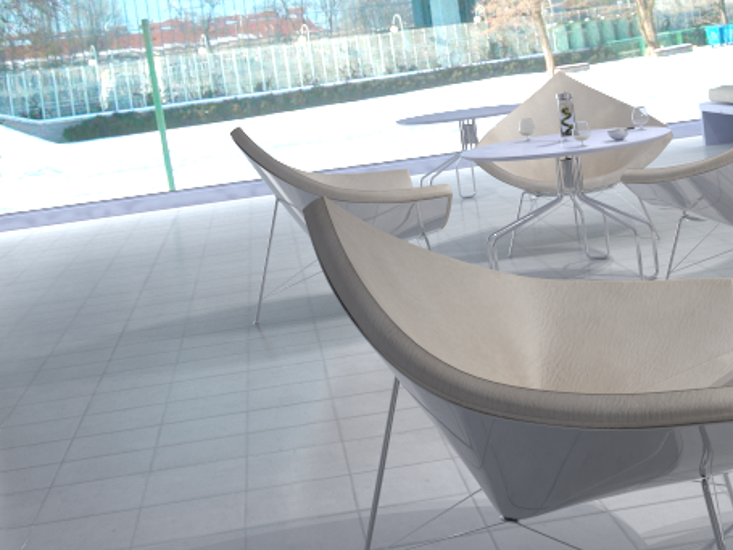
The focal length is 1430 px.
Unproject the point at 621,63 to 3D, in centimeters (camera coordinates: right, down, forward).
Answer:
(219, -181, 1211)

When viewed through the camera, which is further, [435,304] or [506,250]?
[506,250]

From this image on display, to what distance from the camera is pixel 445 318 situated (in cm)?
267

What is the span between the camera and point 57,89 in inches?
464

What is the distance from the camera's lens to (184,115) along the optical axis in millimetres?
11886

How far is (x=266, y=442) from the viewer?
12.6ft

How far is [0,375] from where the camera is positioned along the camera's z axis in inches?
206

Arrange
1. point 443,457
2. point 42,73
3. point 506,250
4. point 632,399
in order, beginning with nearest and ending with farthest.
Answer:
point 632,399
point 443,457
point 506,250
point 42,73

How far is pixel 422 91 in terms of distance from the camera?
12007mm

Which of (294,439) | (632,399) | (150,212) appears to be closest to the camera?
(632,399)

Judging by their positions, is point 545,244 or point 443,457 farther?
point 545,244

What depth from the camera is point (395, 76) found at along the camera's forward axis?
11975 mm

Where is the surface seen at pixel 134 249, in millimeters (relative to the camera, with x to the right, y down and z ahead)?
(-1335, -153, 8306)

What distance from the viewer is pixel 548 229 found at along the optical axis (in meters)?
6.92

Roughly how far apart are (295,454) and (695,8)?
30.6 feet

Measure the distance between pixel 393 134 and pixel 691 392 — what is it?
398 inches

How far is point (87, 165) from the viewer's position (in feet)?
39.0

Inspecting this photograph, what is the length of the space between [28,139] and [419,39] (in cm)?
334

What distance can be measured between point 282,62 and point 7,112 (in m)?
2.29

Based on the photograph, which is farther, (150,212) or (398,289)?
(150,212)

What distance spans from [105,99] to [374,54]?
226 centimetres

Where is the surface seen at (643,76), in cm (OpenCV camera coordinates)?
(239, -170, 1214)

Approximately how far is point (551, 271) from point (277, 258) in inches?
71.8
